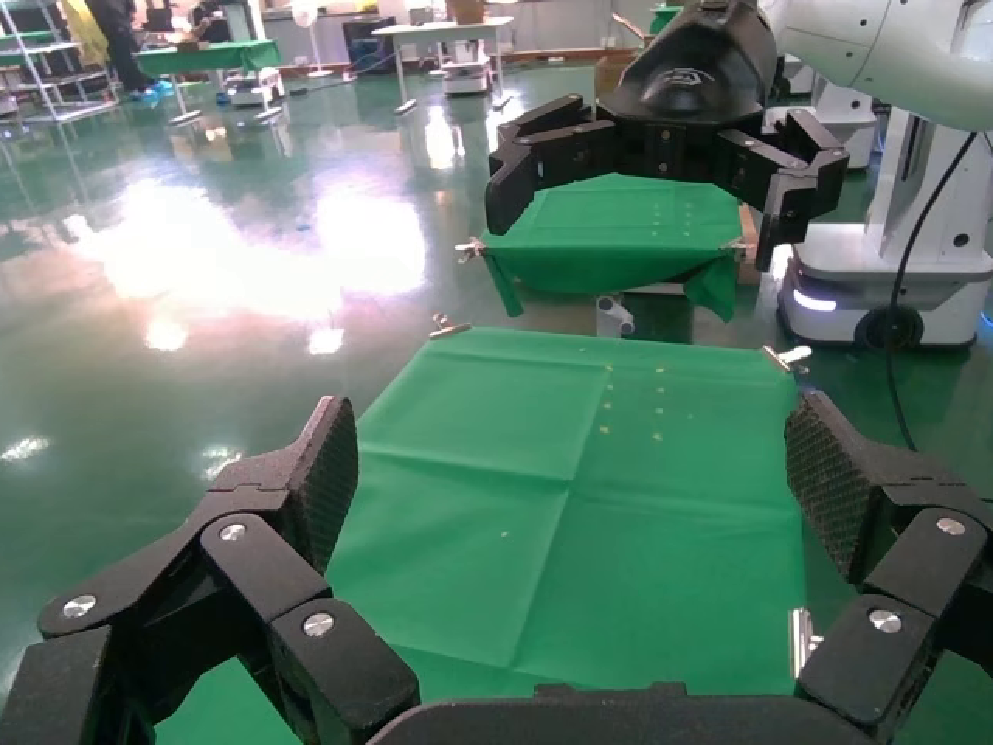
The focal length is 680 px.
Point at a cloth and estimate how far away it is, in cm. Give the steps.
Location: (249, 55)
Edge pixels: (140, 63), (278, 54)
Size in pixels = sqrt((278 - 140)^2 + (63 - 54)^2) = 138 px
Real size ≈ 112.6 cm
Depth = focal length * real size / size in pixels = 680 * 112.6 / 138 = 554.8 cm
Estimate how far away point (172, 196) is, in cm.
409.7
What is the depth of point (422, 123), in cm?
554.0
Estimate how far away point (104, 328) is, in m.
2.726
